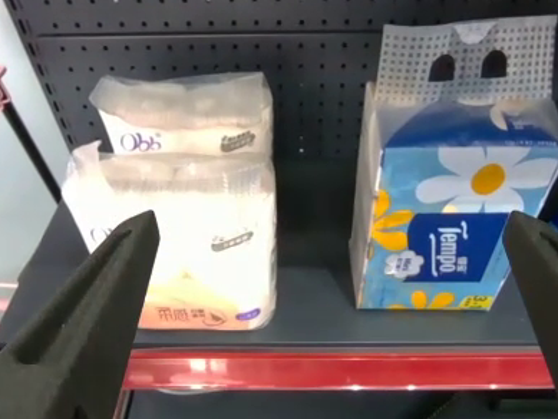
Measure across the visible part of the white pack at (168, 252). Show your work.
Actual size: about 16.3 cm
Endpoints: (167, 328), (171, 154)
Size in the image = sqrt((171 - 167)^2 + (328 - 154)^2) = 174 px
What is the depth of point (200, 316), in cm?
44.5
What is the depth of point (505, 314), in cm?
47.7
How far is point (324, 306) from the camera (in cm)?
48.2
